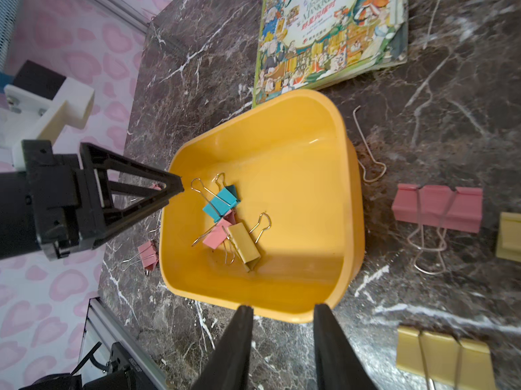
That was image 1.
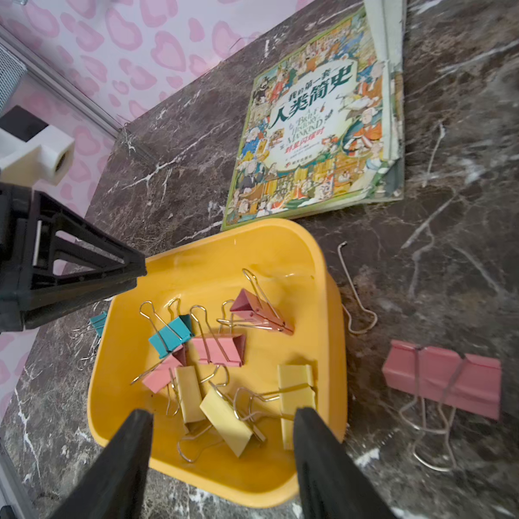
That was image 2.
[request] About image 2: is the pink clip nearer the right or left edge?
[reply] right
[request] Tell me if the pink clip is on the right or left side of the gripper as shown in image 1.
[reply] right
